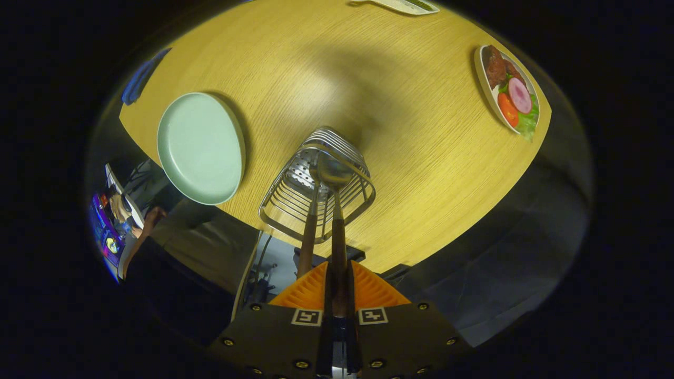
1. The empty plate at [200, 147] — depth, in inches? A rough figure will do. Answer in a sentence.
The camera is separated from the empty plate at [200, 147] by 8 in.
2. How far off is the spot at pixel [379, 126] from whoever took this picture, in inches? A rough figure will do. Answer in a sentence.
The photo places the spot at pixel [379, 126] at a depth of 8 in.
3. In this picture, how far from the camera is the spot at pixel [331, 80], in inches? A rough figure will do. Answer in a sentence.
From where the picture was taken, the spot at pixel [331, 80] is about 7 in away.
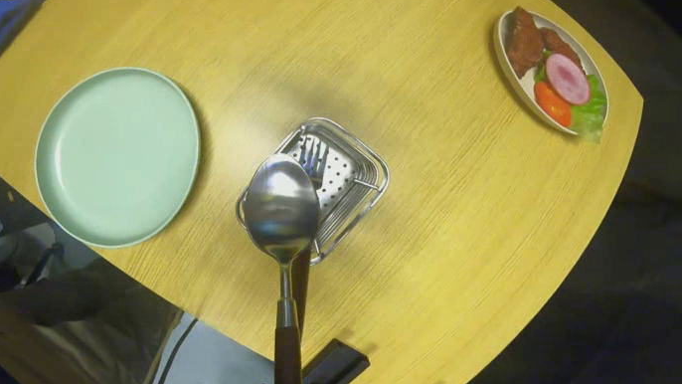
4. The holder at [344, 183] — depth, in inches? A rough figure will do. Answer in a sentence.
The camera is separated from the holder at [344, 183] by 13 in.
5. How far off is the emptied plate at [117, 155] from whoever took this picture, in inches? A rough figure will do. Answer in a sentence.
The photo places the emptied plate at [117, 155] at a depth of 11 in.
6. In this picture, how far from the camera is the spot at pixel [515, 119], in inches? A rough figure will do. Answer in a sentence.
From where the picture was taken, the spot at pixel [515, 119] is about 13 in away.
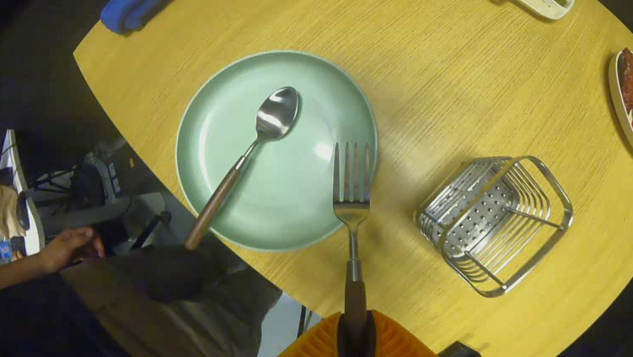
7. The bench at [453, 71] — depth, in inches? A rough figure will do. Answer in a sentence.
The camera is separated from the bench at [453, 71] by 10 in.
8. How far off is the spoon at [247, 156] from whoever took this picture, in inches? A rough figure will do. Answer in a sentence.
The photo places the spoon at [247, 156] at a depth of 10 in.
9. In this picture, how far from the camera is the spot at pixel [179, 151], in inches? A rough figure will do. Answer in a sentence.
From where the picture was taken, the spot at pixel [179, 151] is about 11 in away.
